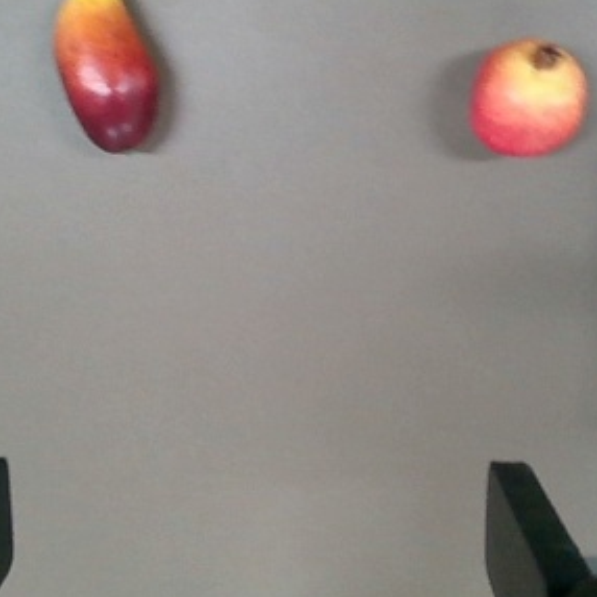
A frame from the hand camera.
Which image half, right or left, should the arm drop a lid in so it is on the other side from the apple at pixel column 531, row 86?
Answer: Left
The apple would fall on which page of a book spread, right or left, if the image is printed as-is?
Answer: Right
